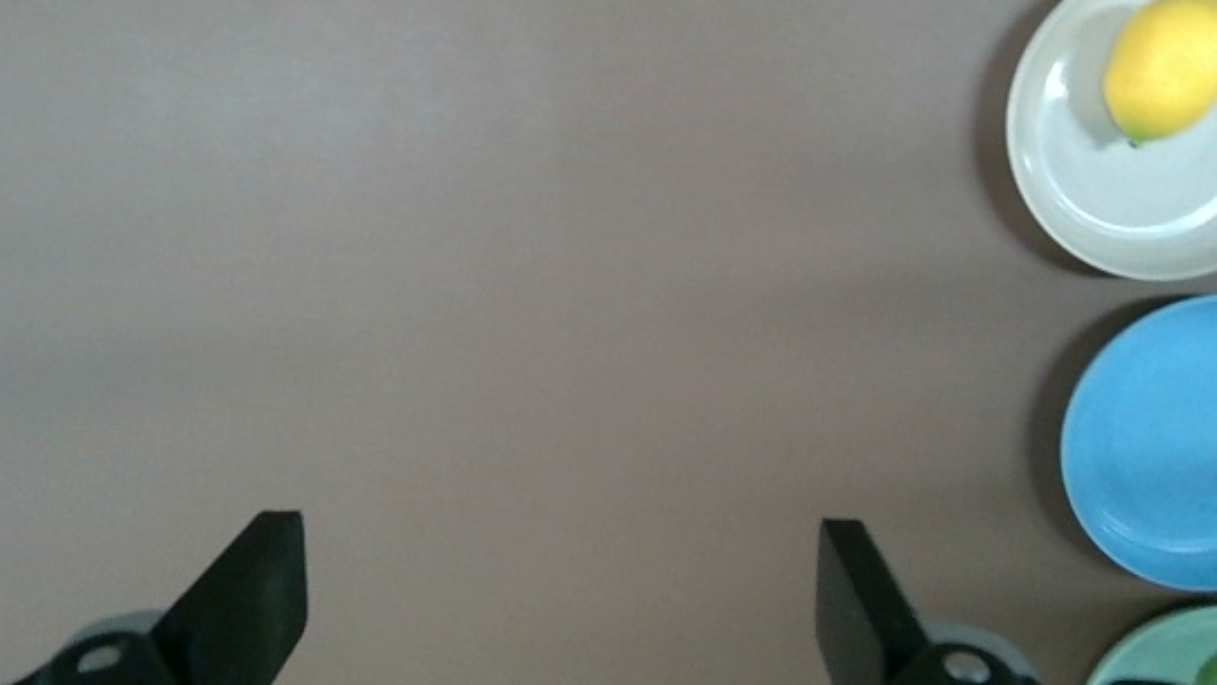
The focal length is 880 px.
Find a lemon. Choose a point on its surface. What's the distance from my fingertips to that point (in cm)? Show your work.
Where the fingertips would meet: pixel (563, 560), depth ≈ 16.4 cm
Lemon: pixel (1170, 64), depth ≈ 48.9 cm
Ahead = object depth - fingertip depth = 48.9 - 16.4 = 32.5 cm
Right of the fingertips ≈ 32.2 cm
Down from the fingertips ≈ -15.6 cm
Distance = √(ahead² + right² + down²) = √(32.5² + 32.2² + (-15.6)²) = 48.3 cm
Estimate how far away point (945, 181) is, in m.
0.563
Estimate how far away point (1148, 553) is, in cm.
57.5
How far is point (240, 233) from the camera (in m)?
0.579
